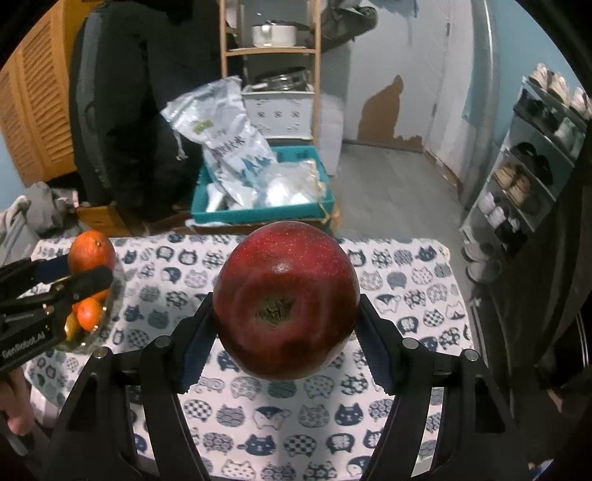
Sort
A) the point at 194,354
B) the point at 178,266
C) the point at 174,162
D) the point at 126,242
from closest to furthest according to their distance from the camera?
the point at 194,354 → the point at 178,266 → the point at 126,242 → the point at 174,162

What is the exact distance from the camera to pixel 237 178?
573mm

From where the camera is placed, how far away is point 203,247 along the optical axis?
1.347ft

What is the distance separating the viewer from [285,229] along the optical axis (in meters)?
0.092

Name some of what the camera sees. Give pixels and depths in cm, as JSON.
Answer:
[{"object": "fruit bowl", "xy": [111, 300], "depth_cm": 34.4}, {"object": "apple", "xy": [286, 300], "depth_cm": 7.8}]

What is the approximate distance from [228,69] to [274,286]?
2.716 feet

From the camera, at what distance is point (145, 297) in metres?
0.333

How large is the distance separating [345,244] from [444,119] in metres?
1.557

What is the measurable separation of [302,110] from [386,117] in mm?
1084

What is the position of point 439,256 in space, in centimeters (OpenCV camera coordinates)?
(30.0, 3.4, 37.3)

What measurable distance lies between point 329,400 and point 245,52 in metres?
0.849

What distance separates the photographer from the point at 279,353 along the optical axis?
0.251ft

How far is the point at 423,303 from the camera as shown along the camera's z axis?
1.090 feet

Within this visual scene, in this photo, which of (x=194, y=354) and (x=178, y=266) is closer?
(x=194, y=354)

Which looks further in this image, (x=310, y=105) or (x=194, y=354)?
(x=310, y=105)

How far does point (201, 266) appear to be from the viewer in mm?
393

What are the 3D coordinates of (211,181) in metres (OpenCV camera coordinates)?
(-0.232, -0.180, 0.665)

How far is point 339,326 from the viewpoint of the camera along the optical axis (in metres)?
0.082
